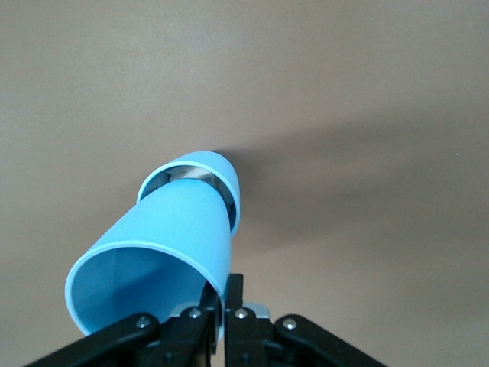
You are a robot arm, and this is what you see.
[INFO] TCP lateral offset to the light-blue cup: Left 2.1 inches.
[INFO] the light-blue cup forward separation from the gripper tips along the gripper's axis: 1.3 inches.
